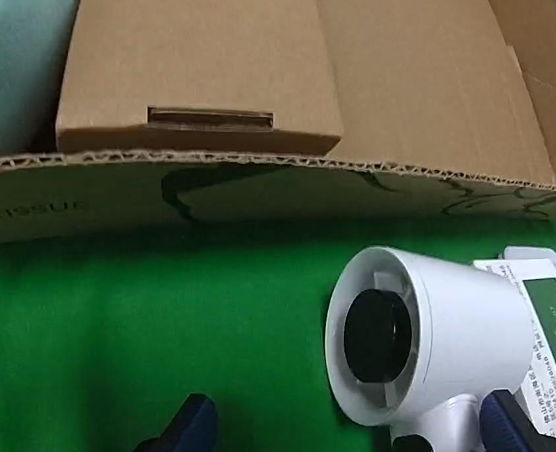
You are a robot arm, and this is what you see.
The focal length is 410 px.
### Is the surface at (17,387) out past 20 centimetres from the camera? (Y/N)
N

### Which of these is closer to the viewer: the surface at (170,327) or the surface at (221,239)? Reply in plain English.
Comparing the surface at (170,327) and the surface at (221,239), the smaller distance from the camera belongs to the surface at (170,327).

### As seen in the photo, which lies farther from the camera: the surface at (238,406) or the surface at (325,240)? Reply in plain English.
From the camera's viewpoint, the farther of the surface at (238,406) and the surface at (325,240) is the surface at (325,240).

